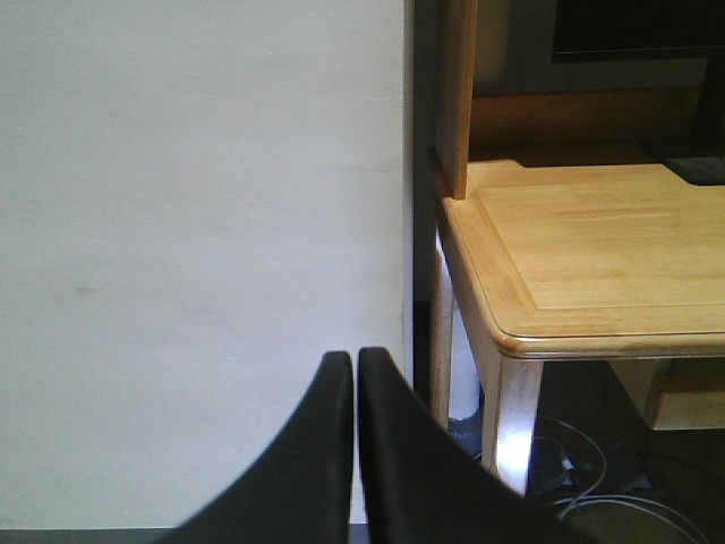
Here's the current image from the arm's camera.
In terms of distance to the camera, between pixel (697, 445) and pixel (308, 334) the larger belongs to pixel (697, 445).
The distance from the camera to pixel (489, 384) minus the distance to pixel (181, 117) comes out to -0.142 m.
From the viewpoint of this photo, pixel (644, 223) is 0.637 m away.
